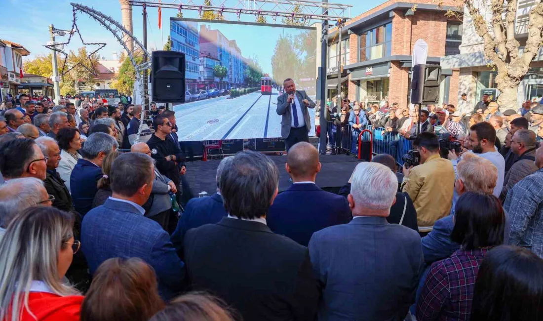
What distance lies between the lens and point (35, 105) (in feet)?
31.4

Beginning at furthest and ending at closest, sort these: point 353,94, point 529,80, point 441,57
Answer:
point 353,94
point 441,57
point 529,80

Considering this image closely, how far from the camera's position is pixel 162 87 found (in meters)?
6.10

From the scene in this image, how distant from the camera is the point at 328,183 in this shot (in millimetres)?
5715

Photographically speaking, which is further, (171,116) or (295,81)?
(295,81)

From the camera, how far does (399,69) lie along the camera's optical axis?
19.5 metres

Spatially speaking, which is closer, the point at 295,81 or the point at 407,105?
the point at 295,81

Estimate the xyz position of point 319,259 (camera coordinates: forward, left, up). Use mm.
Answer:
(1709, -234, -479)

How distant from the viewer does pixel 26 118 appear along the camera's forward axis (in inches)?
243

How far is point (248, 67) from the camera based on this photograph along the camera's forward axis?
897cm

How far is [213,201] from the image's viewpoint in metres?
2.19

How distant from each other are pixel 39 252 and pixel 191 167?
21.1 feet

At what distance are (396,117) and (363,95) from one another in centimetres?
1465

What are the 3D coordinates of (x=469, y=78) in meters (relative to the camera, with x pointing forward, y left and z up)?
(16.33, -9.21, 3.82)

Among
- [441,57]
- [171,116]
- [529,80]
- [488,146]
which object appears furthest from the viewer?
[441,57]

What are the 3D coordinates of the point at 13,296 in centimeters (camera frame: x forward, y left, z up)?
(118, 87, -45)

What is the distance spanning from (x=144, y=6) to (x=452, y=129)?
24.1 ft

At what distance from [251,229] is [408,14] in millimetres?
20134

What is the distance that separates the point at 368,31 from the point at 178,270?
23.4m

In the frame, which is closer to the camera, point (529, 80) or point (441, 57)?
point (529, 80)

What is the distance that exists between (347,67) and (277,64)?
16.5 meters

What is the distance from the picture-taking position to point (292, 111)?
6.98 meters

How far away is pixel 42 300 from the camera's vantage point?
1.21 m
